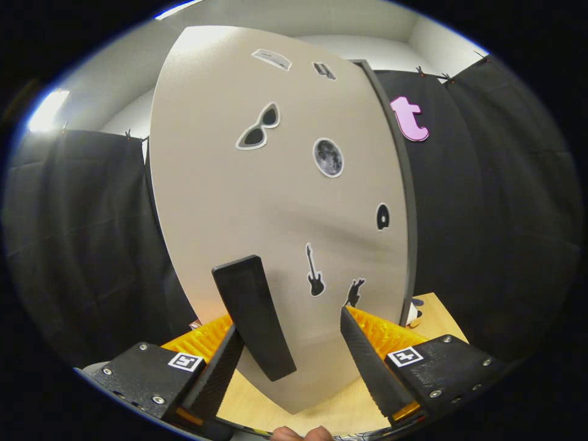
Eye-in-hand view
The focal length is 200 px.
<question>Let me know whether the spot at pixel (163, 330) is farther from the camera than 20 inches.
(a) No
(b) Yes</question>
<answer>b</answer>
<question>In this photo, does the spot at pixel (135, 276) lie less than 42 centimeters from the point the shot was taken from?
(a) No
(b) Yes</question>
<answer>a</answer>
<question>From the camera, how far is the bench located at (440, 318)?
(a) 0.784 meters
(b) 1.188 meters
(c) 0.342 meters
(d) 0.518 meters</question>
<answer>d</answer>
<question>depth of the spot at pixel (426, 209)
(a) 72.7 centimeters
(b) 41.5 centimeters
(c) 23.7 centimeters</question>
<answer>a</answer>
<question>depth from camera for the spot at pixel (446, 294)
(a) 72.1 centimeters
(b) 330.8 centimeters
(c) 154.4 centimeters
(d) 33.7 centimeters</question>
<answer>a</answer>
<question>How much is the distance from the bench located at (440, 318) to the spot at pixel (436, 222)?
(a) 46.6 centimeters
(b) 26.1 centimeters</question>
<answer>a</answer>
